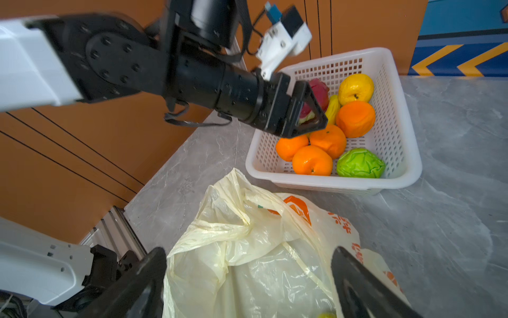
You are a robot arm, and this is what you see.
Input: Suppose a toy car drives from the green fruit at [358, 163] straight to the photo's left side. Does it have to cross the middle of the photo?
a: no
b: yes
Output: b
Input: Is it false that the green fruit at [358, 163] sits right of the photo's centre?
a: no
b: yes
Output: a
